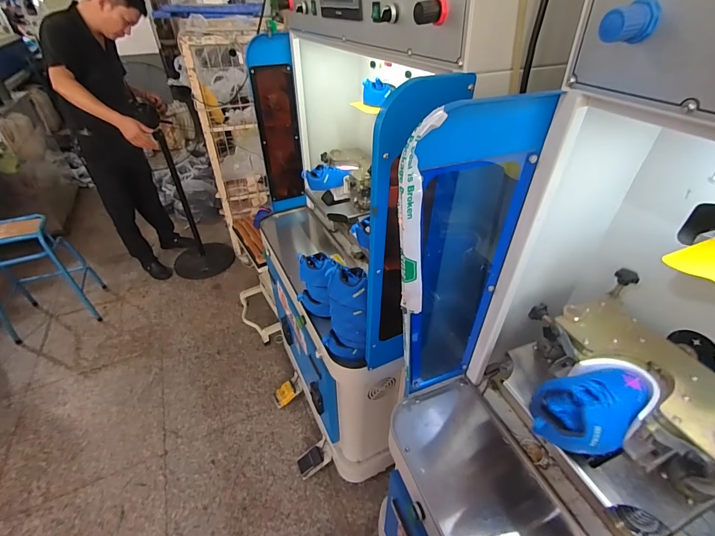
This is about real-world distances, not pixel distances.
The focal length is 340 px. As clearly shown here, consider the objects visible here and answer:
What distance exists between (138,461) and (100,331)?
861 mm

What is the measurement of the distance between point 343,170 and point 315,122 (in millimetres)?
233

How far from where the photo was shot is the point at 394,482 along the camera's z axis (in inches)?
29.48

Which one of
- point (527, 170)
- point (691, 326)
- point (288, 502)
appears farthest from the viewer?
point (288, 502)

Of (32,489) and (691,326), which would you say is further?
(32,489)

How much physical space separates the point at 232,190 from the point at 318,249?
0.87 m

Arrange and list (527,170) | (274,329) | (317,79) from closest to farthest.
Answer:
(527,170) < (317,79) < (274,329)

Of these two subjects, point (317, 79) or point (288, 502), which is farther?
point (288, 502)

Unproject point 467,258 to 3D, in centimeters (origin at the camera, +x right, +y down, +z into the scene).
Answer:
(26.1, -2.2, 81.0)

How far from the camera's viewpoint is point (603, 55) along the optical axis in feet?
1.21

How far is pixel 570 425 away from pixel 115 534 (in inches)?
62.71

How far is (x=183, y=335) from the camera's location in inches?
75.61

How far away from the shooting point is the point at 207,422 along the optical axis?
1.55 metres

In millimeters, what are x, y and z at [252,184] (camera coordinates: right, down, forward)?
(-637, -506, 2052)

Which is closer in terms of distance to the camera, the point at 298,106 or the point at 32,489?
the point at 298,106

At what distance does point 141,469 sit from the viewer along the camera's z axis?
140.2cm

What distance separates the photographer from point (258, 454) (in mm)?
1438

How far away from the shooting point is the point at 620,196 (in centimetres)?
62.9

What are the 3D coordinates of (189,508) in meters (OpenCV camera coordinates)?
(-0.643, 0.919, 1.298)

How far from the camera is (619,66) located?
1.174 ft

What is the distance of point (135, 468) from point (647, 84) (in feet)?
6.26

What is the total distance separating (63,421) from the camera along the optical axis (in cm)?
154.9

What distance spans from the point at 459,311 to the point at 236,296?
167.6cm
